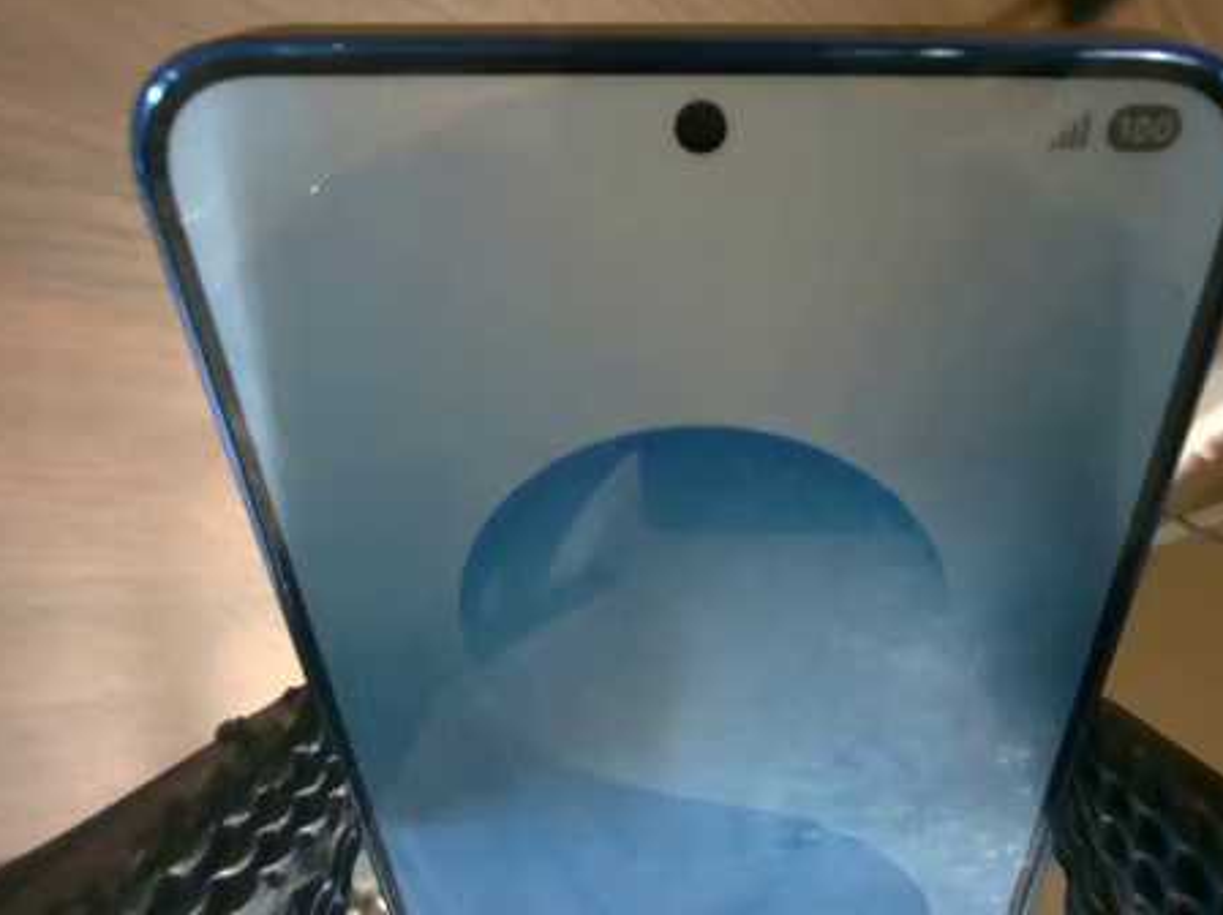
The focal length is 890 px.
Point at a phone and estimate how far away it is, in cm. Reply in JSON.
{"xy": [704, 328], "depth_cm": 6.5}
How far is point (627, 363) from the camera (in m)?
0.066
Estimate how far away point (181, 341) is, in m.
0.191
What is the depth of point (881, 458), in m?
0.070
